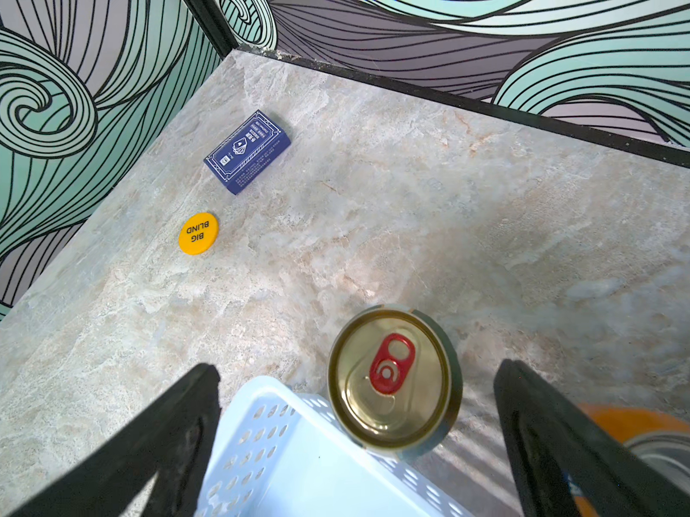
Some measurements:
What's the z-distance of the basket @ (286, 466) from the camera in inches? Roughly is fine. Answer: The depth of the basket @ (286, 466) is 9 in.
How far off is the blue card box @ (246, 152) from the spot at pixel (153, 161) in inches? Roughly is fine. Answer: The straight-line distance between the spot at pixel (153, 161) and the blue card box @ (246, 152) is 7 in.
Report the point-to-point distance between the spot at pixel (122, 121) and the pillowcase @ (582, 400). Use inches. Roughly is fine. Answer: I can't tell, because I don't see any pillowcase.
